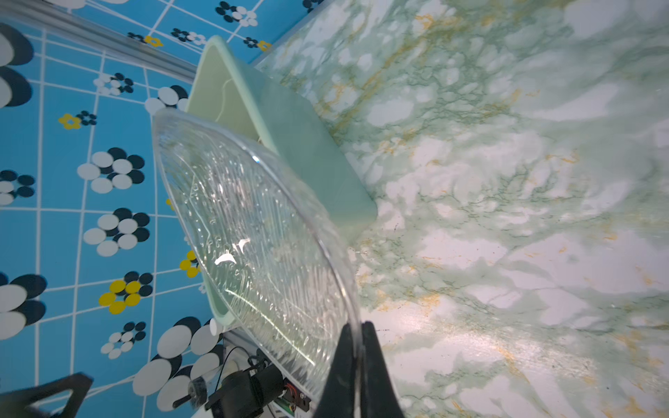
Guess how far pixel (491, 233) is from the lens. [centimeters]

28.9 centimeters

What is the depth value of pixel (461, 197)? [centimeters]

31.1 centimeters

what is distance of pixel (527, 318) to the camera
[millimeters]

266 millimeters

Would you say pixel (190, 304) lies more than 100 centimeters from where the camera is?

No

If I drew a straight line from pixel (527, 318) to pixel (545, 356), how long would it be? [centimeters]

3.8 centimeters

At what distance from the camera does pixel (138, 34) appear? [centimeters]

56.9 centimeters

